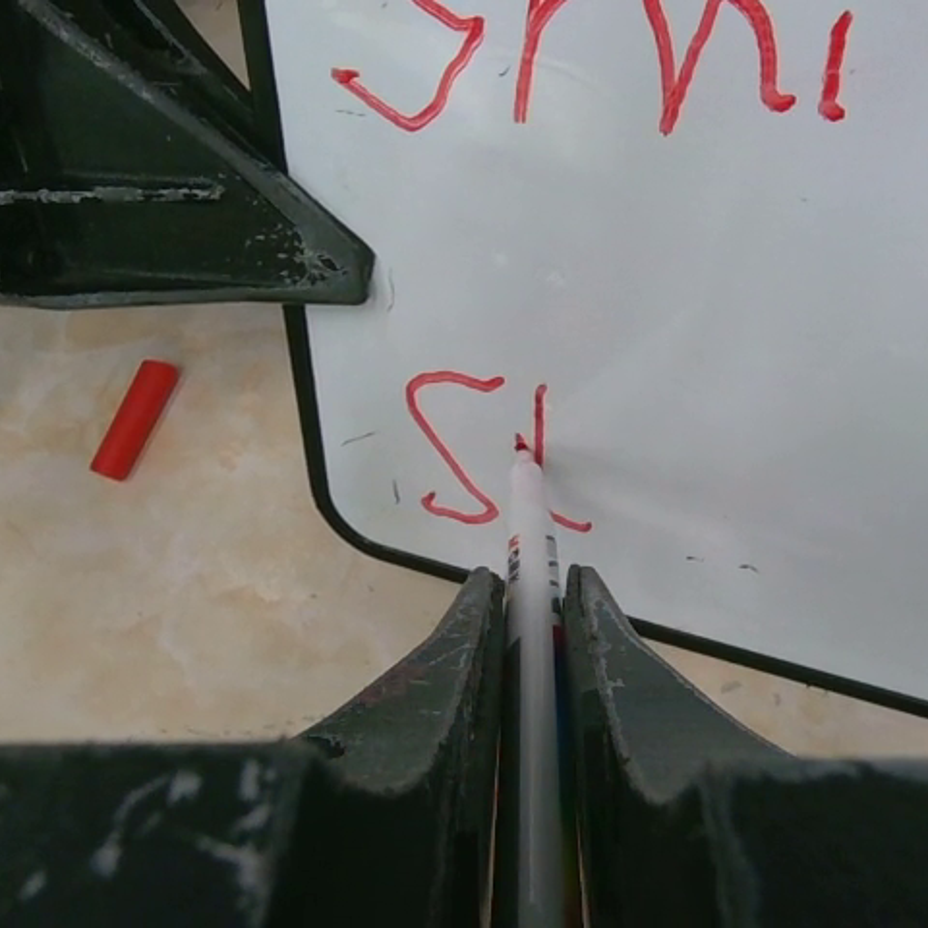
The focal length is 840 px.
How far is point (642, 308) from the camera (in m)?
0.173
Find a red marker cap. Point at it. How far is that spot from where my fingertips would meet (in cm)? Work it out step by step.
Where the fingertips would meet: at (542, 585), depth ~ 14.9 cm
Red marker cap: at (151, 387), depth ~ 27.9 cm
Ahead = object depth - fingertip depth = 27.9 - 14.9 = 13.0 cm
Right of the fingertips ~ -13.5 cm
Down from the fingertips ~ -4.8 cm
Straight-line distance = sqrt(ahead**2 + right**2 + down**2) = sqrt(13.0**2 + (-13.5)**2 + (-4.8)**2) = 19.3 cm
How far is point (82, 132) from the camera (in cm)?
17.1
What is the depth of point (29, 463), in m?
0.283
